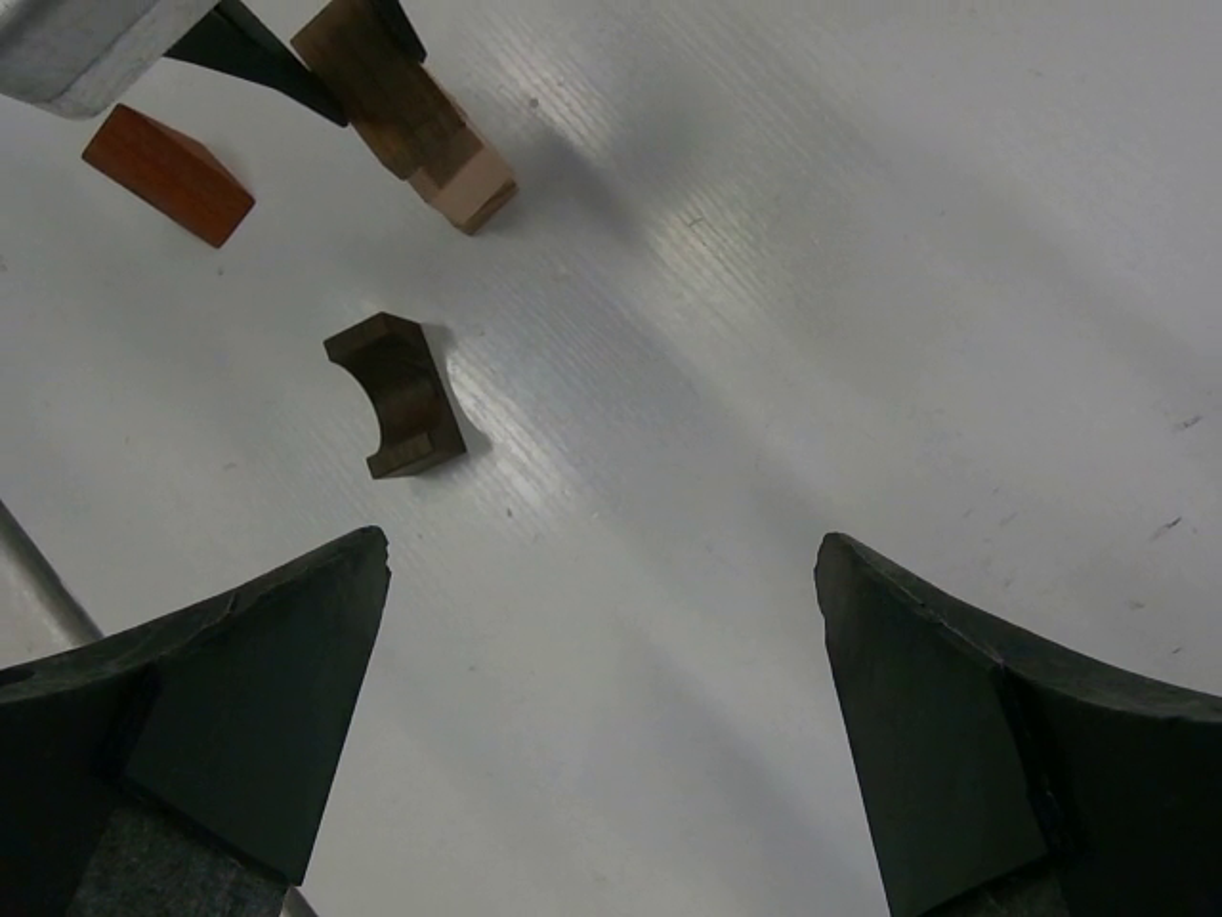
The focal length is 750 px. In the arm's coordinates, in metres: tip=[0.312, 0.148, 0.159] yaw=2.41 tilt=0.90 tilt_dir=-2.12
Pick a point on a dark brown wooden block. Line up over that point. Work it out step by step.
Dark brown wooden block: pixel (155, 161)
Where the gripper would land: (700, 502)
Error right in the picture ≈ -0.224 m
Error up in the picture ≈ 0.142 m
Picture right, in the arm's axes = (cos(yaw), sin(yaw)) = (cos(2.41), sin(2.41)) = (-0.744, 0.668)
Picture up, in the arm's axes = (-sin(yaw), cos(yaw)) = (-0.668, -0.744)
Move = error right × picture right + error up × picture up = -0.224 × (-0.744, 0.668) + 0.142 × (-0.668, -0.744) = (0.072, -0.255) m
Target = tip + move = (0.312, 0.148) + (0.072, -0.255) = (0.384, -0.107) m
Distance to move = √(0.072² + (-0.255)²) = 0.265 m
Lined up to begin with (within 0.02 m)? 0.265 ≥ 0.02, so no
